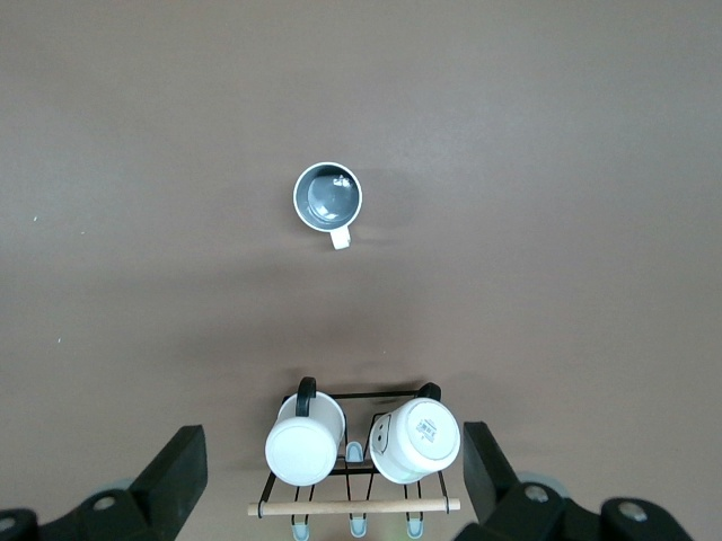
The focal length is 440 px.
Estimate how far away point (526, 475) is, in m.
0.688
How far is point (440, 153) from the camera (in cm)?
60.3
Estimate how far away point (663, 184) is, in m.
0.603
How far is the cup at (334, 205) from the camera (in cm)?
58.0
